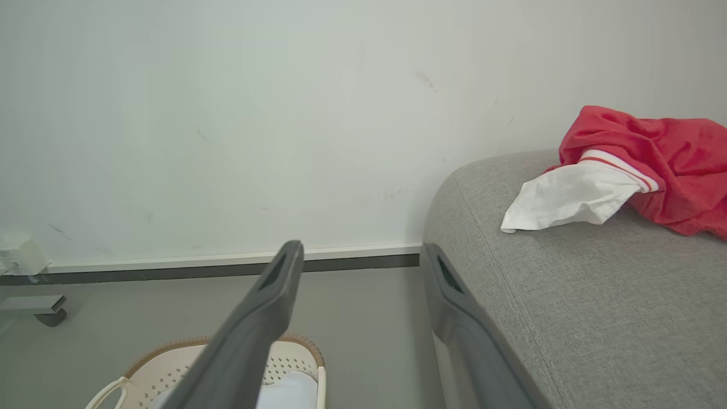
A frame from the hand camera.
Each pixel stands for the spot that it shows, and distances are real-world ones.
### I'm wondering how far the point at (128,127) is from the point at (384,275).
24.8 in.

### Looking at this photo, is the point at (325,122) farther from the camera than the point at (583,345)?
Yes.

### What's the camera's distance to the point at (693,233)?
9.1 in.

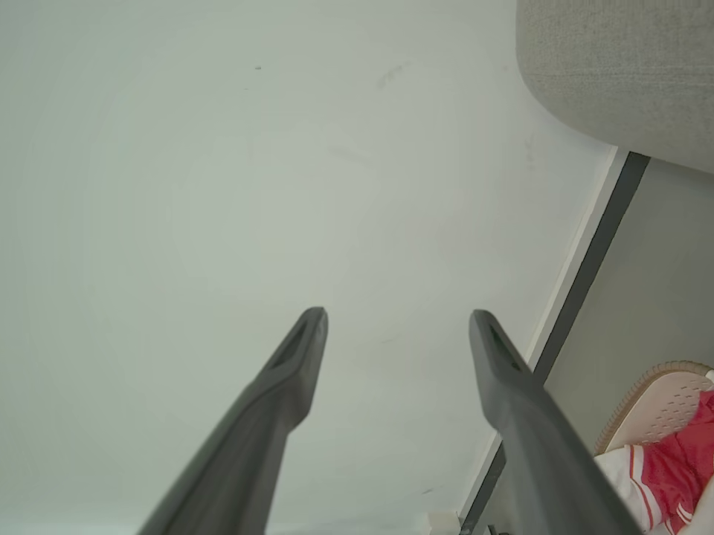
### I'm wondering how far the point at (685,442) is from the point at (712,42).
16.5 in.

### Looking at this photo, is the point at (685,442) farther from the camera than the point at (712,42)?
Yes.

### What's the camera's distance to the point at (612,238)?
23.6 in.

